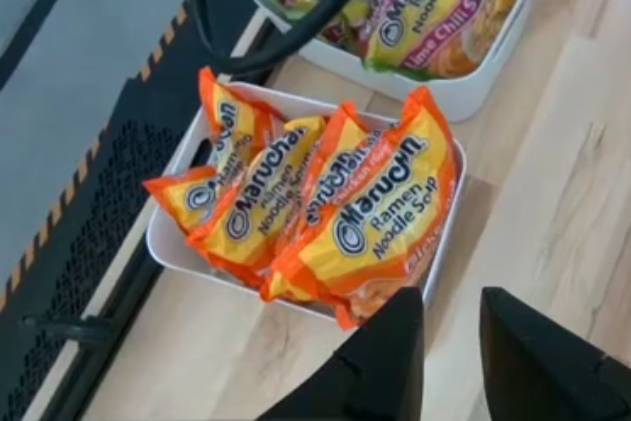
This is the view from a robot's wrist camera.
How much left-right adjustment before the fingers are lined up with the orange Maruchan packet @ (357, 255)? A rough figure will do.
35 mm to the left
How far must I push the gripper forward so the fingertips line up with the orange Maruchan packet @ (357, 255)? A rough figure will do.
188 mm
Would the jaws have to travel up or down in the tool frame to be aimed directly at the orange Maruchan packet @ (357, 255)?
down
